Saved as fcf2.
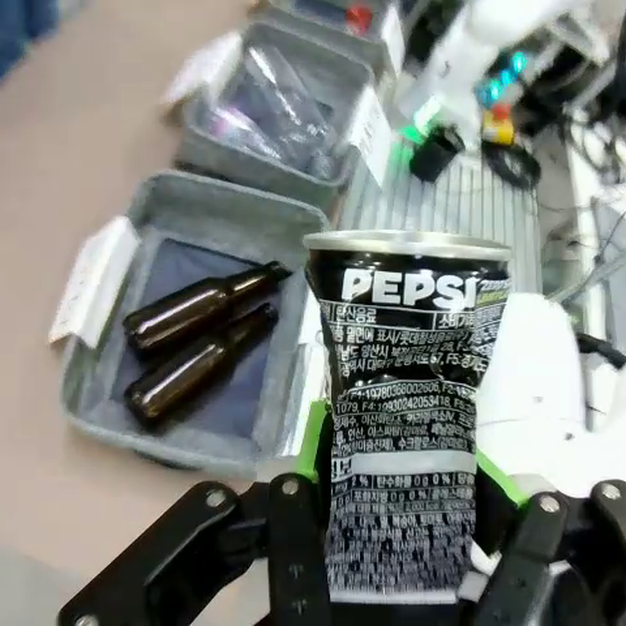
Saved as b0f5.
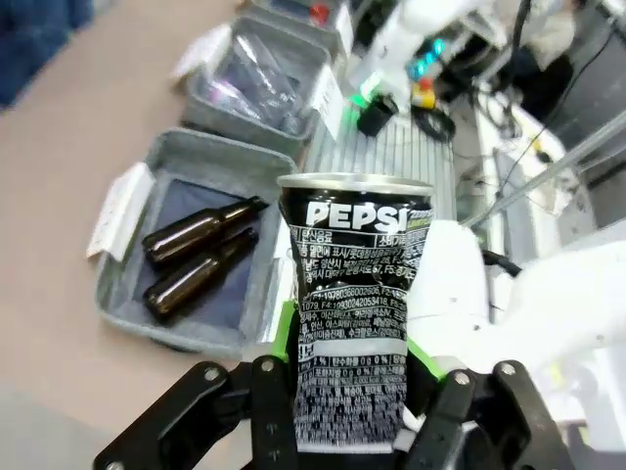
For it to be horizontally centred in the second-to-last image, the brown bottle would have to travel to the right.
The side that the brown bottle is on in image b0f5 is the left.
